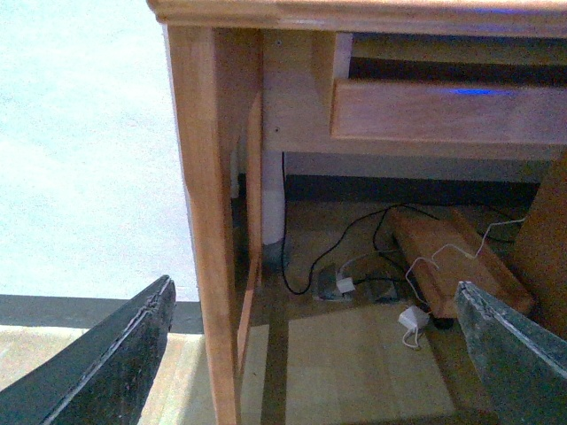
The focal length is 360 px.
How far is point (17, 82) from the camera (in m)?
0.57
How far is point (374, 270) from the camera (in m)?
1.18
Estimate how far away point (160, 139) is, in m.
0.62
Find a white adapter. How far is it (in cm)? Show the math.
Pixel: (414, 319)
Endpoints: (406, 328), (421, 310)
Apparent size = sqrt((421 - 406)^2 + (328 - 310)^2) = 23 px
Real size ≈ 6.7 cm
Distance = focal length * real size / apparent size = 360 * 6.7 / 23 = 104.9 cm
